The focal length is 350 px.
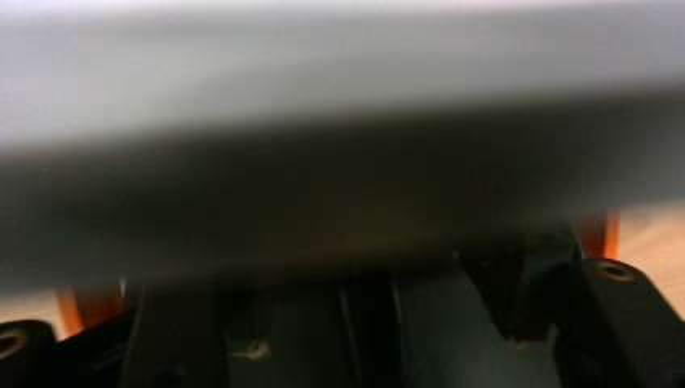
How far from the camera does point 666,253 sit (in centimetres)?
20.4

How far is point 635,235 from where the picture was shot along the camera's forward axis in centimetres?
21.2

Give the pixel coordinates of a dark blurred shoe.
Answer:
(353,181)
